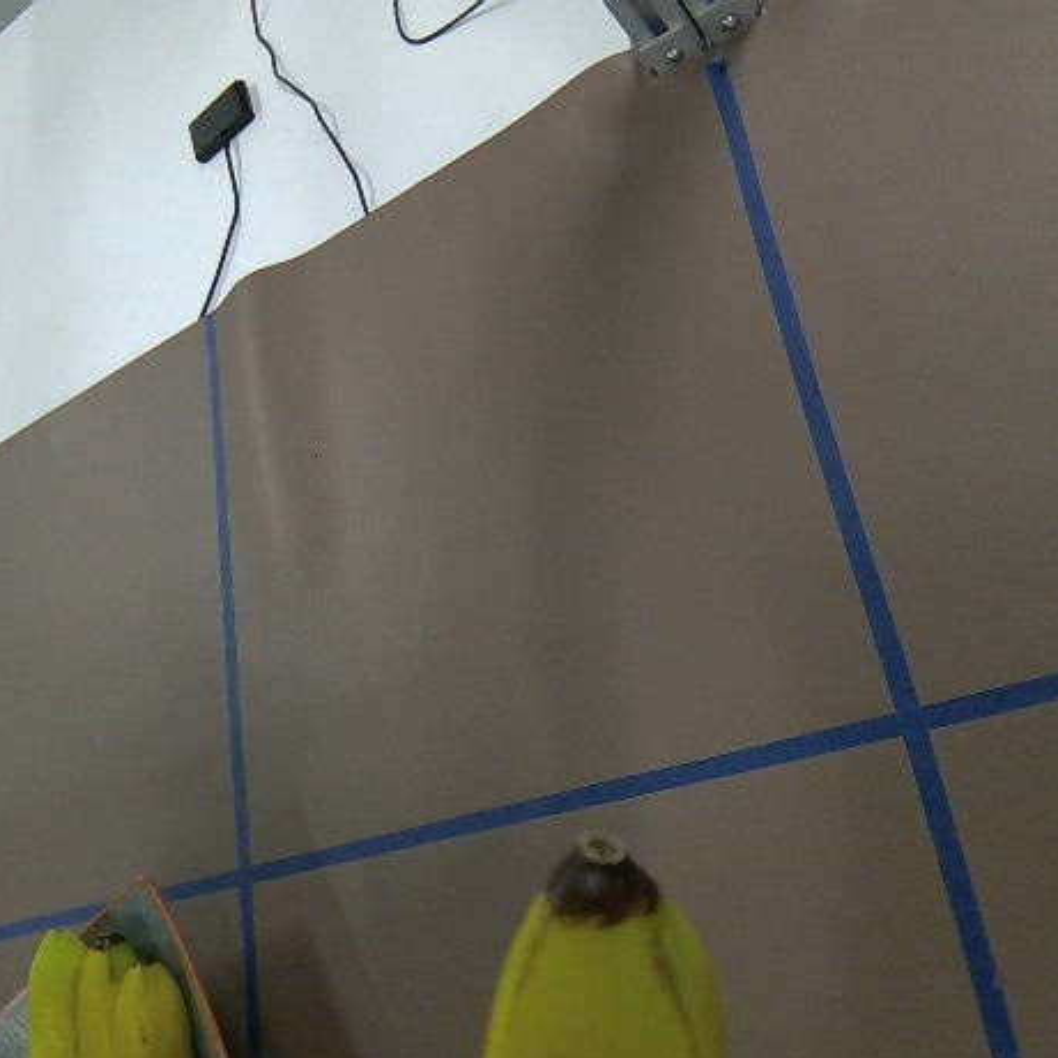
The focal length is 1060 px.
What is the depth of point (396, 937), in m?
0.570
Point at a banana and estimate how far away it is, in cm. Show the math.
Position in the image: (608, 1006)
Edges: (504, 968), (709, 968)
Size in pixels = 709 - 504 = 205 px
Real size: about 2.6 cm
Distance = focal length * real size / size in pixels = 1060 * 2.6 / 205 = 13.4 cm
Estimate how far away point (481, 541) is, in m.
0.595
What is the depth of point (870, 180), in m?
0.508
